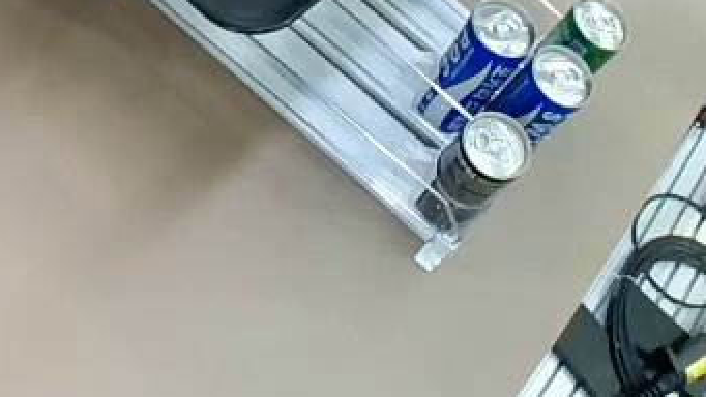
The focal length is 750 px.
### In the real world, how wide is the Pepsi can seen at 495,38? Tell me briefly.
roughly 4.8 cm

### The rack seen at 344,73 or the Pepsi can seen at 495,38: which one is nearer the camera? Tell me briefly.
The Pepsi can, I think.

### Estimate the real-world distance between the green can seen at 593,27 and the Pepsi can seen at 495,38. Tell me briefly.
Around 9.1 cm.

